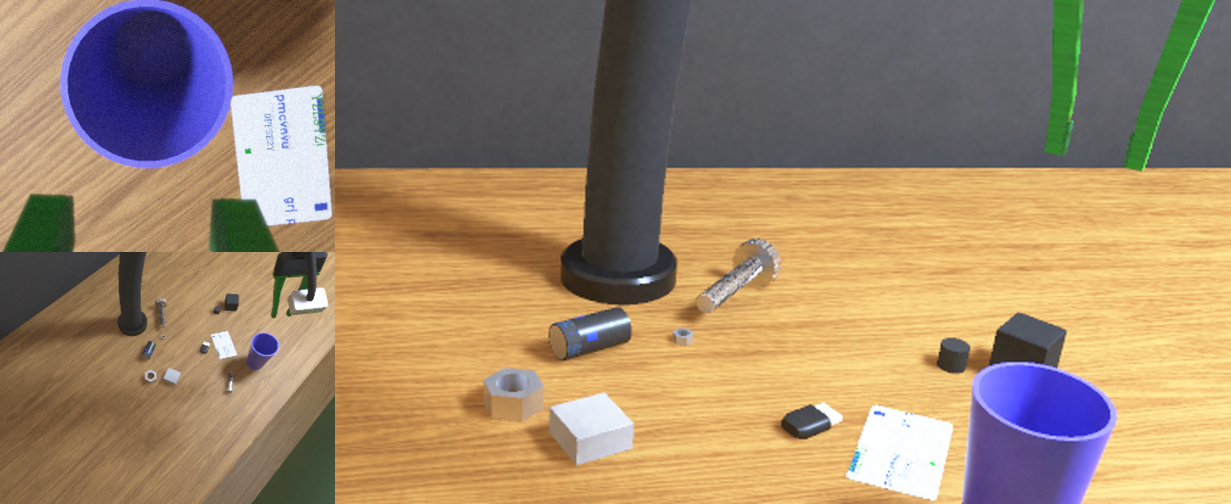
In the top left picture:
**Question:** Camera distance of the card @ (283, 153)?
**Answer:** 35 centimeters.

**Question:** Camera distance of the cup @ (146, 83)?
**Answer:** 33 centimeters.

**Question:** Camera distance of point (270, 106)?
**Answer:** 34 centimeters.

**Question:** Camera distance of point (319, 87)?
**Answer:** 34 centimeters.

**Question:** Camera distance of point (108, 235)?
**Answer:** 37 centimeters.

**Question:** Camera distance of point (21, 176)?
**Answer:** 36 centimeters.

